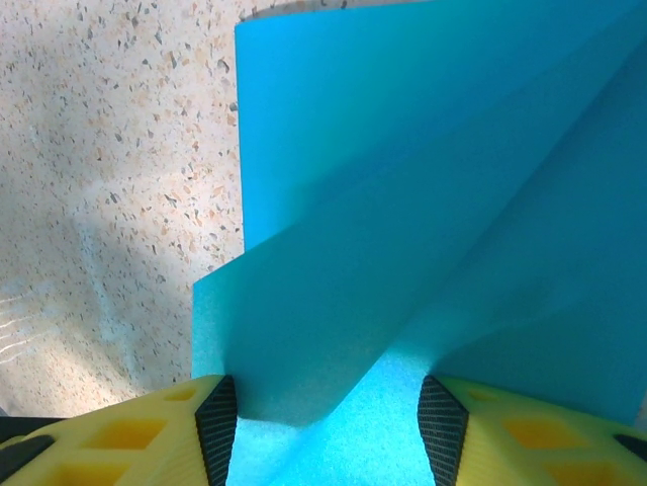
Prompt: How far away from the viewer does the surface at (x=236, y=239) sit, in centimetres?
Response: 11.8

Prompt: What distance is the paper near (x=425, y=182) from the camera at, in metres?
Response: 0.072

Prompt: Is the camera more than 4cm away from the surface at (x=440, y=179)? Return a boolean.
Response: true

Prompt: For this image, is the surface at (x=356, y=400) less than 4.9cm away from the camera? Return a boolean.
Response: false

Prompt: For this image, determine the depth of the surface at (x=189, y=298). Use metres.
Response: 0.144

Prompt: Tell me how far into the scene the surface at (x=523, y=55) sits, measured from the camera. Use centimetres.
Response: 6.3

